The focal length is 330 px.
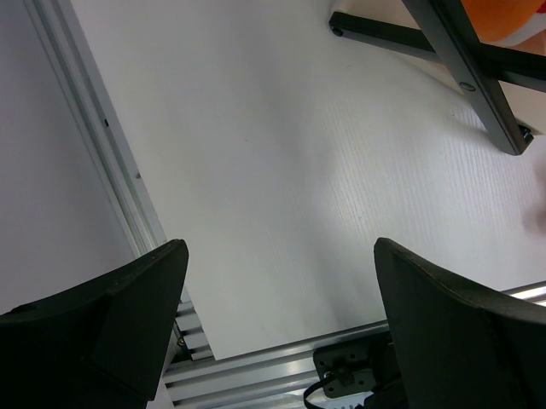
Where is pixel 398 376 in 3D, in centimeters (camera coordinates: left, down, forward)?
(-13.1, 18.5, 35.6)

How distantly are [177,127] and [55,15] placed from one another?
0.191m

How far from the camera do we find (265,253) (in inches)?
16.09

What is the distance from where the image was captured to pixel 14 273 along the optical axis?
302 mm

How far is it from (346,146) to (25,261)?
0.346m

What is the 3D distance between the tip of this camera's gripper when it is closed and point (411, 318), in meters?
0.062

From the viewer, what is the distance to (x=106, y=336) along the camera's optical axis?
0.082m

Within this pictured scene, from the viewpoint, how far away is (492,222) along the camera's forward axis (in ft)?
1.226

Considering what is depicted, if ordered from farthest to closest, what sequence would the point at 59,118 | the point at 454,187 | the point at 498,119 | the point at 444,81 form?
1. the point at 59,118
2. the point at 454,187
3. the point at 444,81
4. the point at 498,119

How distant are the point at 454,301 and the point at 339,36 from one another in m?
0.332

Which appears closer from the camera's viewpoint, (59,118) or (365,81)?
(365,81)

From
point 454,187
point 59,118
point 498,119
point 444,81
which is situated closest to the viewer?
point 498,119

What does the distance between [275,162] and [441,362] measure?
1.032 feet

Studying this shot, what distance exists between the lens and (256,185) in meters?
0.392

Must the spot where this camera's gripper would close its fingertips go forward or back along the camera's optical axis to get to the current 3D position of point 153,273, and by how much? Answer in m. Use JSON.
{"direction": "back", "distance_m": 0.038}

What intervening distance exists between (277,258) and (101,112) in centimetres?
28.6

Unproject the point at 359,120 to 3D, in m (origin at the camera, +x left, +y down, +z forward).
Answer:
(-0.090, -0.093, 0.366)

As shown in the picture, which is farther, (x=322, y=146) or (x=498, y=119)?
(x=322, y=146)

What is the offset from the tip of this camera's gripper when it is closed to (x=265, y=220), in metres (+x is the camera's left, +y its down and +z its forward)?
(0.015, -0.001, 0.251)

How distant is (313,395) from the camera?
430 millimetres

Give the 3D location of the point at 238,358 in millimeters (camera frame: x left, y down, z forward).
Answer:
(52, 205, 444)

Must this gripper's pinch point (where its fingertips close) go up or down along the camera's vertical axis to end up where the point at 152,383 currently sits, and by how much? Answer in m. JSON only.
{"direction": "down", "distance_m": 0.040}

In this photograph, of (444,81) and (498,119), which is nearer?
(498,119)

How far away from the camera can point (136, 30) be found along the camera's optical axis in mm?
368

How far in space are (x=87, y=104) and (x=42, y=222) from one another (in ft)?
0.529

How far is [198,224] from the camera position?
1.344 ft

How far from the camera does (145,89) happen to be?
15.06 inches
